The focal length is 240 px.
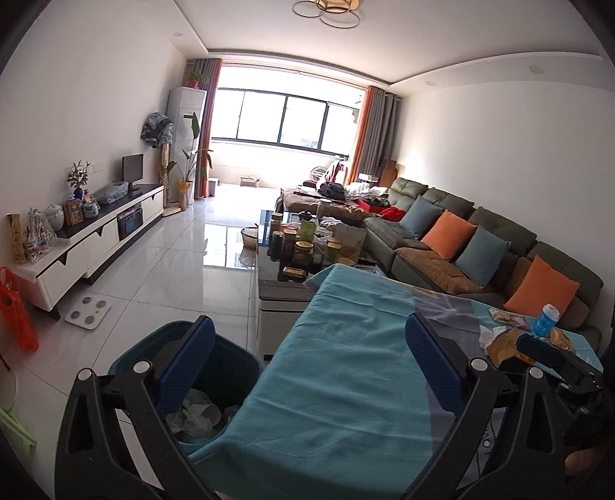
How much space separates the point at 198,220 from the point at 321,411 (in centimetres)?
289.8

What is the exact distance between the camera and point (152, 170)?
2.526 meters

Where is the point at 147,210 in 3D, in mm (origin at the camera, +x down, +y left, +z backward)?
(-409, 1731, -2062)

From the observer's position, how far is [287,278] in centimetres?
108.1

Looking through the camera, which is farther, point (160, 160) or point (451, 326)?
point (160, 160)

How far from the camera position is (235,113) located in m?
4.329

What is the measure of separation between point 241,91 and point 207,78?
1651 mm

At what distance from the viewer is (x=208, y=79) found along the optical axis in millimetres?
2694

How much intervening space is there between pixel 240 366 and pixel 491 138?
277.0cm

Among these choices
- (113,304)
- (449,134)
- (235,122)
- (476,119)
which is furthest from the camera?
(235,122)

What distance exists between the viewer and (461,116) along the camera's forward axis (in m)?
2.106

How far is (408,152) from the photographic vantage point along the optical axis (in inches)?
128.43

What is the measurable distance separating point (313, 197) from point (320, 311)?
8.228ft

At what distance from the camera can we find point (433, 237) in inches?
76.45

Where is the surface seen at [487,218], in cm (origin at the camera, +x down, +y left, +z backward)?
(-26.4, -156.0, -164.2)

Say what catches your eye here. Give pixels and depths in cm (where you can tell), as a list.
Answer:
- snack wrapper (507, 316): 41.8 cm
- dark teal bin (231, 369): 34.0 cm
- blue can (545, 318)
- crumpled brown paper bag (504, 342)
- paper cup (210, 412): 31.1 cm

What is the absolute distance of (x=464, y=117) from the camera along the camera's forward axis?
81.20 inches

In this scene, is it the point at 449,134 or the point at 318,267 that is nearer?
the point at 318,267
